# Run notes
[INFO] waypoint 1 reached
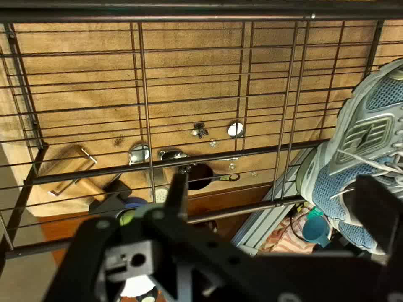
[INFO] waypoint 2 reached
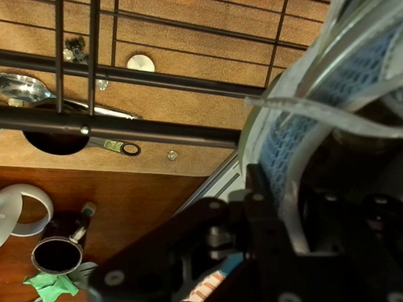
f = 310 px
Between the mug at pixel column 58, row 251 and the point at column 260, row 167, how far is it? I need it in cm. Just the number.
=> 46.6
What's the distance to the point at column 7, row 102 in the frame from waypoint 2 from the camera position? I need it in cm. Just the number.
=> 46.9
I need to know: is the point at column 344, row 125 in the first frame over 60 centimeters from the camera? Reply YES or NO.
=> NO
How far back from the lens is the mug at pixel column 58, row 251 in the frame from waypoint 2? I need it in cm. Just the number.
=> 50.9
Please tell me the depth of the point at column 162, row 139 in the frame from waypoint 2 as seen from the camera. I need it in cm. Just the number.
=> 20.4
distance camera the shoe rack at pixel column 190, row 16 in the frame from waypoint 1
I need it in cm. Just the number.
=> 34.9
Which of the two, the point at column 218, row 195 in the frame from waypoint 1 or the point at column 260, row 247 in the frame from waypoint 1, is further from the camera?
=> point at column 260, row 247 in the frame from waypoint 1
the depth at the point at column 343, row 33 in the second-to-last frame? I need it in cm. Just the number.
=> 71.5
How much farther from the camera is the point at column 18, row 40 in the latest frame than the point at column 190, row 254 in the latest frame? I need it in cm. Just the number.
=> 33.3
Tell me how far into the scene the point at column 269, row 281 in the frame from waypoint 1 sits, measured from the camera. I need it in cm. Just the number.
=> 7.4
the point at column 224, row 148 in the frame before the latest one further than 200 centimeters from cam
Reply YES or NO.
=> NO
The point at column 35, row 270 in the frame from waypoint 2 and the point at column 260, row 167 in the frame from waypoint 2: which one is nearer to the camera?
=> point at column 260, row 167 in the frame from waypoint 2
